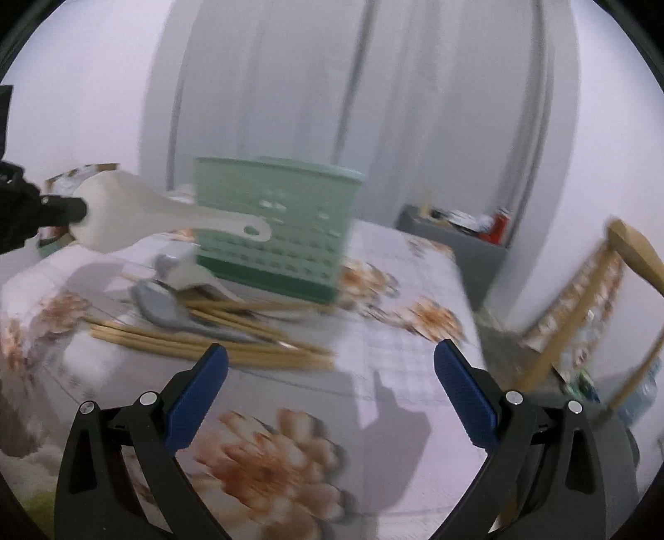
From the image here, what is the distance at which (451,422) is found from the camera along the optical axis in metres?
0.17

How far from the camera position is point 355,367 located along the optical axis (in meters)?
0.22

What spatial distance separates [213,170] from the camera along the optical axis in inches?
9.17

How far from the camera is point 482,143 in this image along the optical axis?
109.3 centimetres

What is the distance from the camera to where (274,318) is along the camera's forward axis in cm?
25.5

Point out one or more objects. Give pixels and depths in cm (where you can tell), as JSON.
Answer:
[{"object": "metal spoon", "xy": [166, 310], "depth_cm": 20.3}, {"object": "wooden chair", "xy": [635, 254]}, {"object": "white ceramic spoon", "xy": [195, 276], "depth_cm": 24.4}]

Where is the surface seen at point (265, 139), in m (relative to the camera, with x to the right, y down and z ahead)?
(-0.336, -0.710, 1.187)

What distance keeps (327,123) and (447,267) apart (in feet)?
3.26

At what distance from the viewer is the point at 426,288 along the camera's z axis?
37.1 cm

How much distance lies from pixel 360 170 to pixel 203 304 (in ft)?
3.74

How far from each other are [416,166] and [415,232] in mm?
381

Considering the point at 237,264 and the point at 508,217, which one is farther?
the point at 508,217

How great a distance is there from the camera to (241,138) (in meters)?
1.19

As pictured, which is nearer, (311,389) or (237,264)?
(311,389)

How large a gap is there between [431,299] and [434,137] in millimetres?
1139

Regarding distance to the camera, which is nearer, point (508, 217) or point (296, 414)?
point (296, 414)

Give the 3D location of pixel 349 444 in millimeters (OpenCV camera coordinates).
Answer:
(14, 120, 151)

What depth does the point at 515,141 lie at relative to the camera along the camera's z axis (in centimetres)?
105.0
